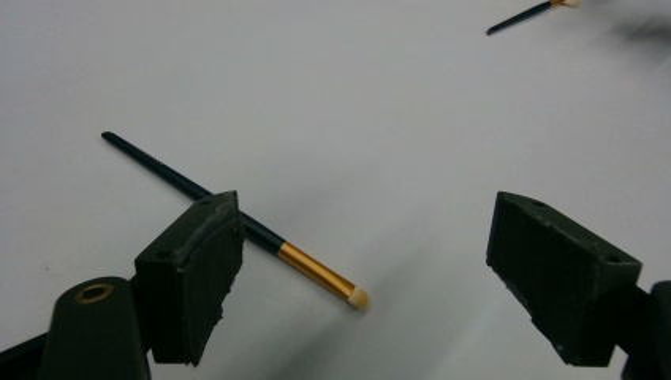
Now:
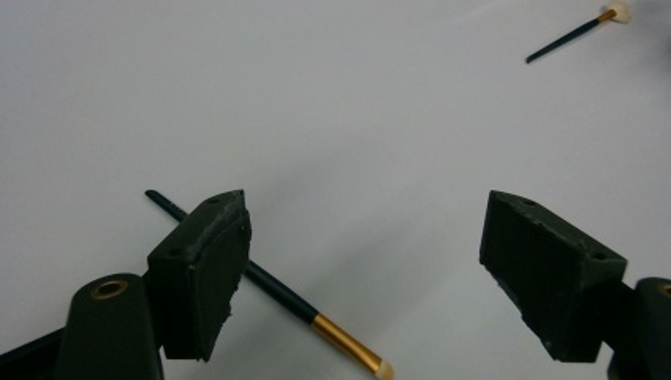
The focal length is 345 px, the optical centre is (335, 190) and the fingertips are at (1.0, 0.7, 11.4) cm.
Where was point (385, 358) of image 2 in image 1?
[360, 286]
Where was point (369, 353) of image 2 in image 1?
[342, 280]
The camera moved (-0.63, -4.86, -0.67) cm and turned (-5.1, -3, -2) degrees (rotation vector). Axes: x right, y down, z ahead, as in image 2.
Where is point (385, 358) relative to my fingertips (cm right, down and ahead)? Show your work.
In image 1: (360, 286)
Lens distortion: small
With the camera's turn undone = (360, 286) rotated by (5.1, 3, 2) degrees = (375, 255)
Shift in y = 255 - 358 = -103 px
Pixels from centre = 255 - 190 = 65 px
Depth = (focal length × move down - pixels from centre × move ahead) / shift = (345 × (-4.86) - 65 × (-0.67)) / (-103) = (-1676.7 - (-43.55)) / (-103) = -1633.15 / (-103) = 15.9 cm
Right of the camera = (x - centre x) × depth / focal length = (385 - 335) × 15.9 / 345 = 2.3 cm
Down from the camera = (y - centre y) × depth / focal length = (358 - 190) × 15.9 / 345 = 7.7 cm
Offset = (right, down, depth) - fingertips = (2.3, 7.7, 15.9) - (1.0, 0.7, 11.4) = (1.3, 7.0, 4.5) cm
Between the fingers? no
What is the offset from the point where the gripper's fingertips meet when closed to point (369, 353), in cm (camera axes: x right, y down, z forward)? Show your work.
In image 1: (342, 280)
Lens distortion: small
With the camera's turn undone = (342, 280) rotated by (5.1, 3, 2) degrees = (357, 249)
Shift in y = 249 - 353 = -104 px
Pixels from centre = 249 - 190 = 59 px
Depth = (focal length × move down - pixels from centre × move ahead) / shift = (345 × (-4.86) - 59 × (-0.67)) / (-104) = (-1676.7 - (-39.53)) / (-104) = -1637.17 / (-104) = 15.7 cm
Right of the camera = (x - centre x) × depth / focal length = (369 - 335) × 15.7 / 345 = 1.5 cm
Down from the camera = (y - centre y) × depth / focal length = (353 - 190) × 15.7 / 345 = 7.4 cm
Offset = (right, down, depth) - fingertips = (1.5, 7.4, 15.7) - (1.0, 0.7, 11.4) = (0.5, 6.7, 4.3) cm
Between the fingers? no
